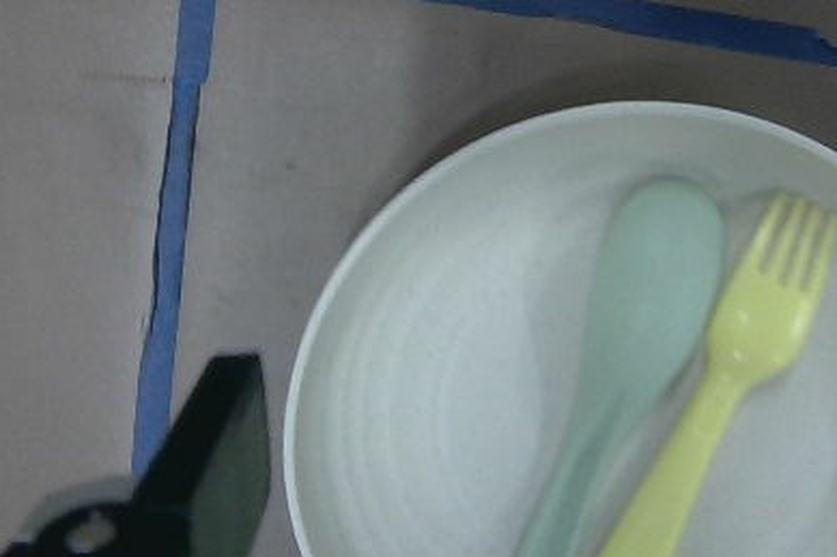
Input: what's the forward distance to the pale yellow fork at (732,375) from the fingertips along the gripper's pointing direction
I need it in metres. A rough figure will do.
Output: 0.11
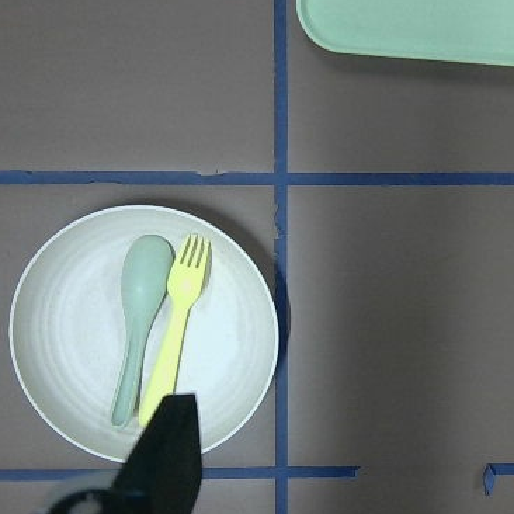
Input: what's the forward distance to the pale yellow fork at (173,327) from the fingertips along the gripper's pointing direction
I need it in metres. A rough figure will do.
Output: 0.32
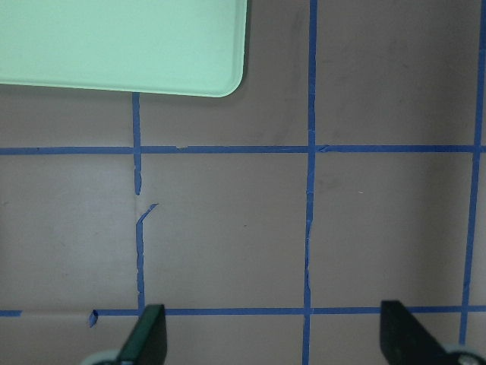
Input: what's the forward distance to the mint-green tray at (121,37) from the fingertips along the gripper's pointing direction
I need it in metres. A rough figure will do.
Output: 0.32
